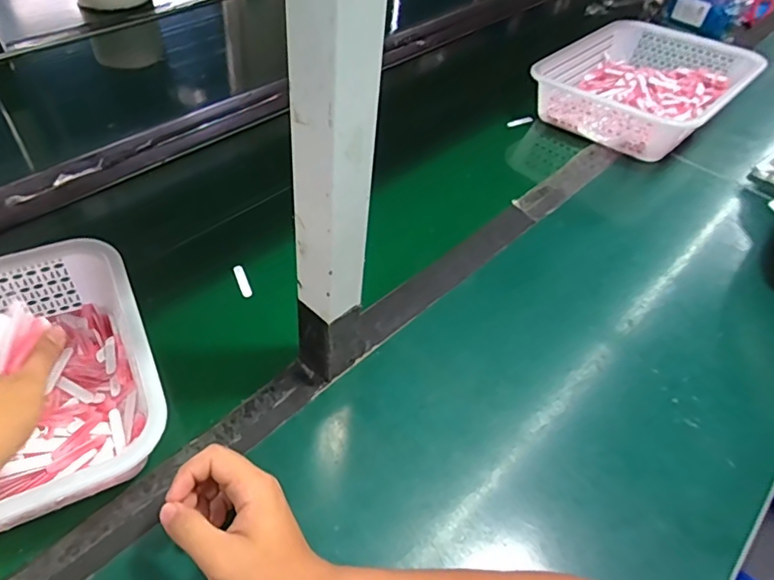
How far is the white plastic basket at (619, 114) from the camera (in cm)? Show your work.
Opposite edges: (531, 74), (767, 61)
Actual size ≈ 40.8 cm
Size in pixels = √((767 - 531)² + (74 - 61)²) = 236 px
Focal length ≈ 520 px
Depth = focal length × actual size / size in pixels = 520 × 40.8 / 236 = 89.9 cm
